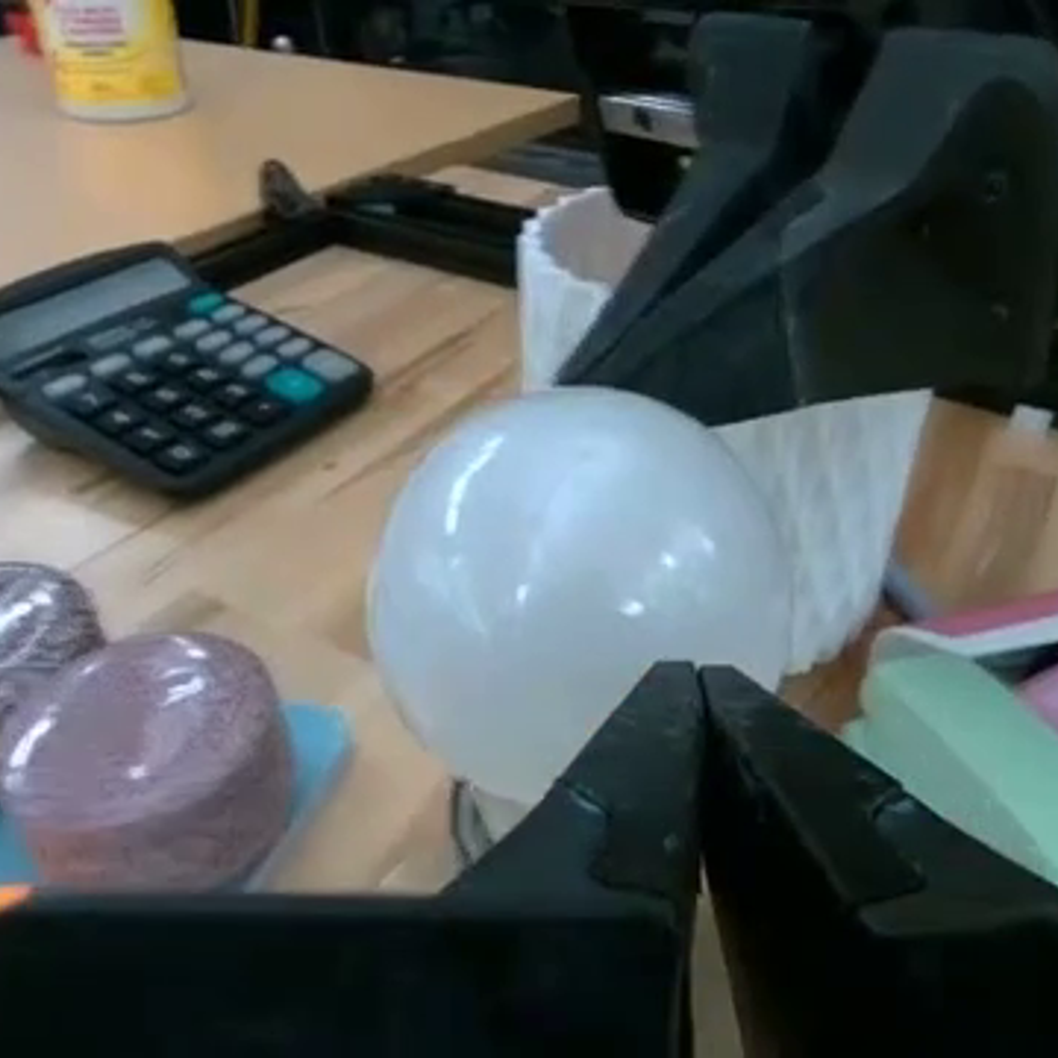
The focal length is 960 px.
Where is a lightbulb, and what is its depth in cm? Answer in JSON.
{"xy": [583, 559], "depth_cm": 11.4}
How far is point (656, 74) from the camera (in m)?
0.222
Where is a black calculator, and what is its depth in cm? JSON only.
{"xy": [151, 377], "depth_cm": 39.6}
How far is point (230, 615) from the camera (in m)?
0.313
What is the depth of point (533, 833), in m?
0.066
